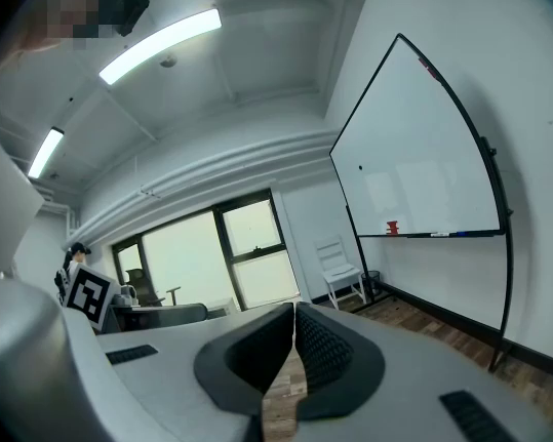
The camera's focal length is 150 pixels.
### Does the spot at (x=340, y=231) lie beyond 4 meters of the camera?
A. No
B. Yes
A

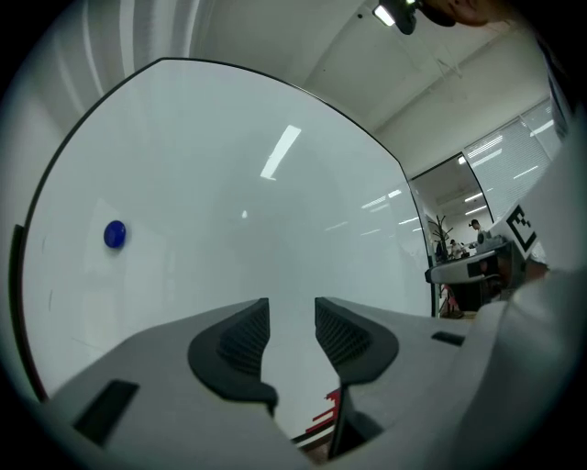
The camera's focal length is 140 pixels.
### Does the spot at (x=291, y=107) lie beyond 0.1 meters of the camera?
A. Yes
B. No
A

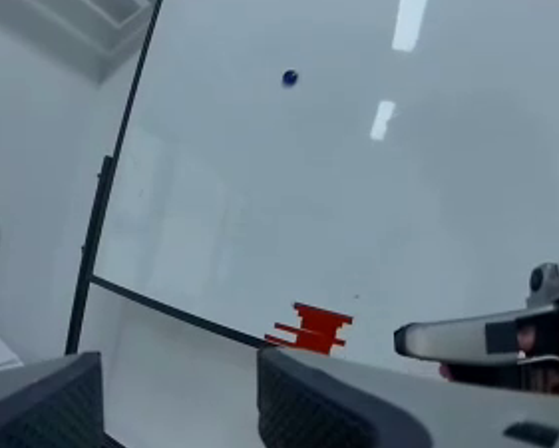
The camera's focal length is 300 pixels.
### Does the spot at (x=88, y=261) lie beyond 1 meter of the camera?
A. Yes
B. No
B

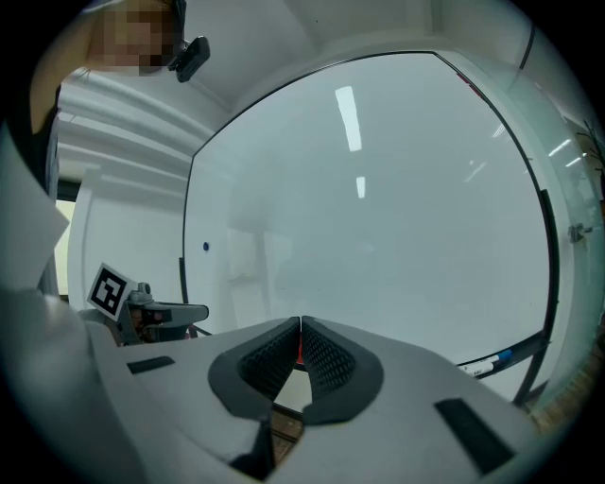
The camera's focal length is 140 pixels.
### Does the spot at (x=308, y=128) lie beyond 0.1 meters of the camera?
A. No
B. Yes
B

